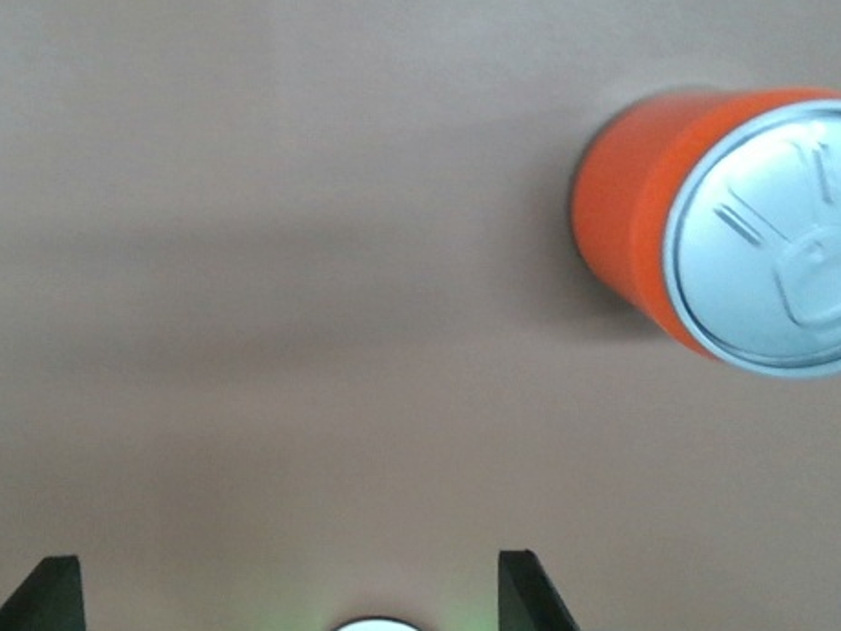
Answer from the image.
> Looking down from my wrist, is the grey lid located at 790,248 off to my left?
No.
> how far do the fingers have to go forward to get to the grey lid located at 790,248
Answer in a sentence.
To be level with the grey lid located at 790,248, the gripper must still advance 254 mm.
